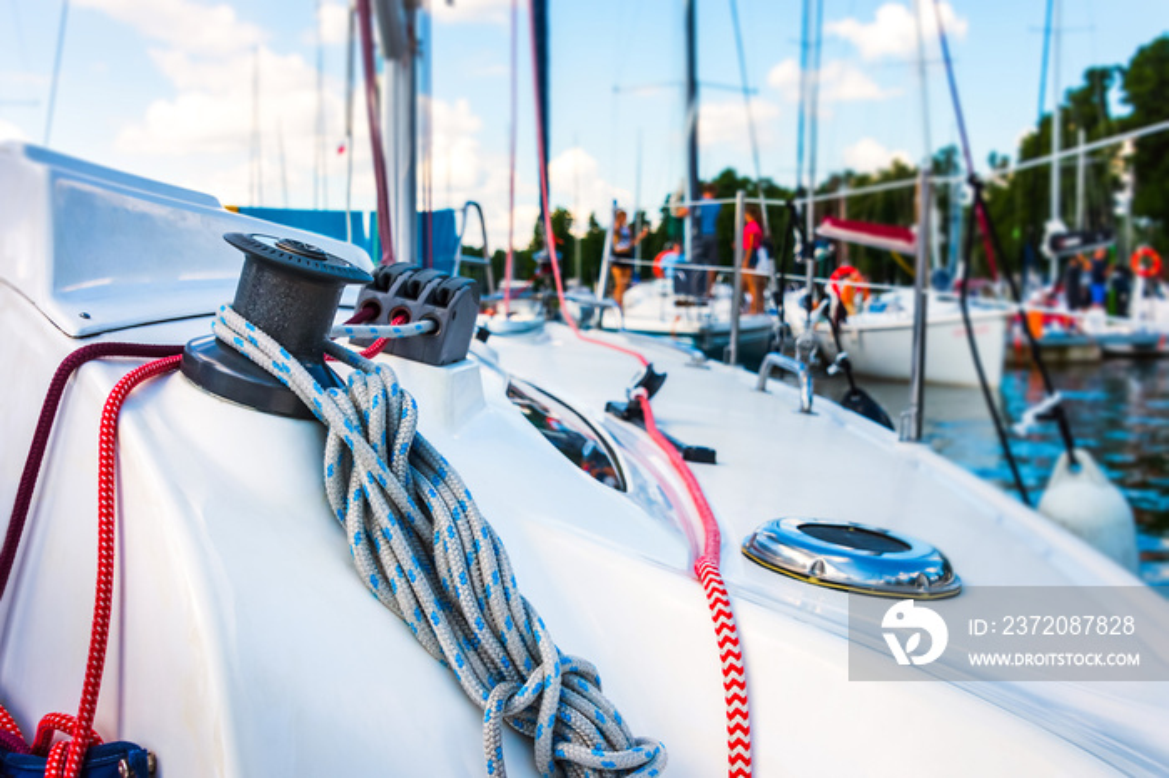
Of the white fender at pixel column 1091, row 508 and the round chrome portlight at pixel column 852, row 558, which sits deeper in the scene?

white fender

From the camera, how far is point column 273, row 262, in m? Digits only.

0.832

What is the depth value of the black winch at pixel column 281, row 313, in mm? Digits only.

846

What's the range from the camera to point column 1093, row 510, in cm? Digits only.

217.9

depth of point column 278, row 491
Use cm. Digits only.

83.6

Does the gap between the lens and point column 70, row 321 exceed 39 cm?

yep

